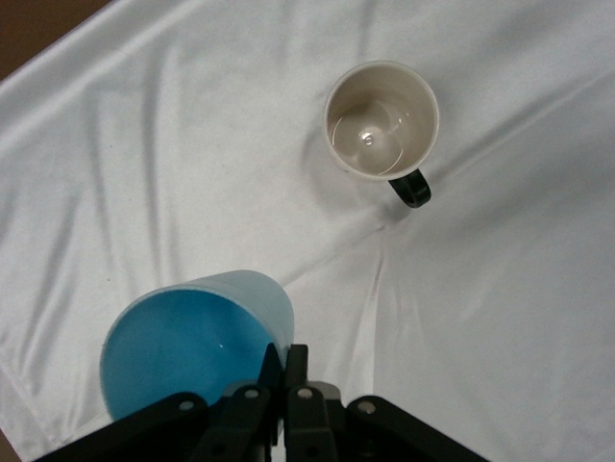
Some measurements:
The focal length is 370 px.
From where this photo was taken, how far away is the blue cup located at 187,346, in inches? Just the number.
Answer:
7.7
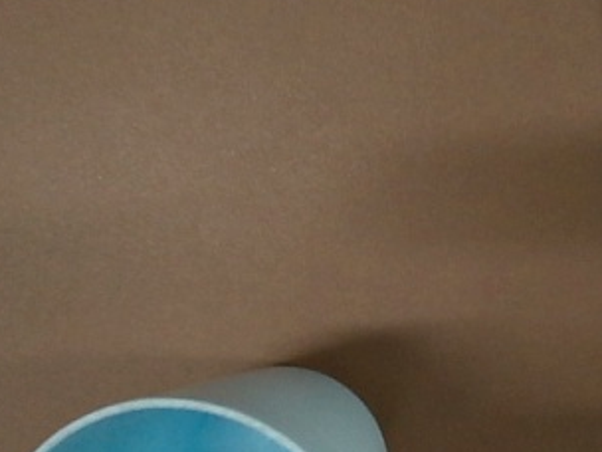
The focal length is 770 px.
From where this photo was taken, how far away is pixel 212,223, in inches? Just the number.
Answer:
9.0
